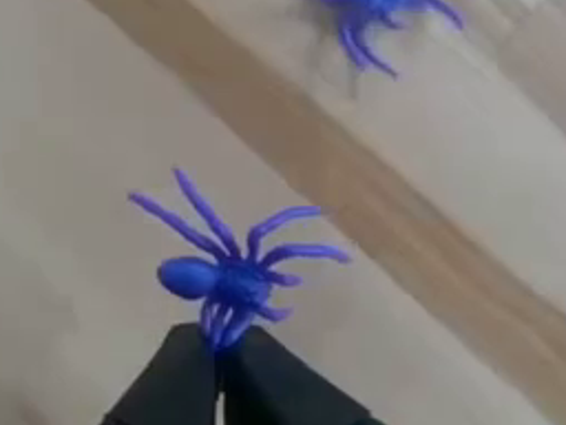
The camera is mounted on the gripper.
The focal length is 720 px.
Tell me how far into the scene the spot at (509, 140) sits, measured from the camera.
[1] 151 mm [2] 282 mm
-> [1] 151 mm
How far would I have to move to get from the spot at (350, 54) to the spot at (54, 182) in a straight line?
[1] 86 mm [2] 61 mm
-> [2] 61 mm
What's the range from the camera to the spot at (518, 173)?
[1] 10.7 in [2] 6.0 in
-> [2] 6.0 in
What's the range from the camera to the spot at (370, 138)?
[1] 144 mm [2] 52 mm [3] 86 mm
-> [1] 144 mm
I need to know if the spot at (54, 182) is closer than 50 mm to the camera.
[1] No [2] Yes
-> [1] No
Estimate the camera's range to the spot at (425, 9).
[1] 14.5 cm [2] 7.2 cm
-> [1] 14.5 cm
